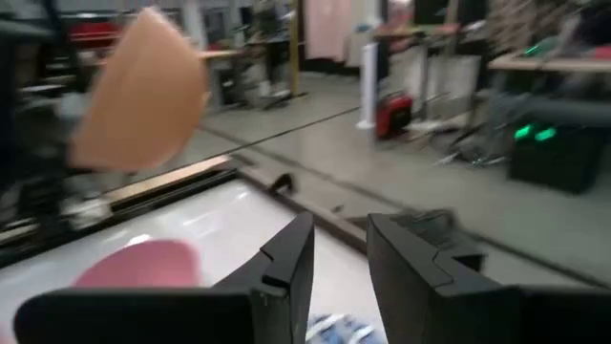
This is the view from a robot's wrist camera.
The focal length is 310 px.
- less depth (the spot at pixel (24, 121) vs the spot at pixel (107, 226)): The spot at pixel (24, 121)
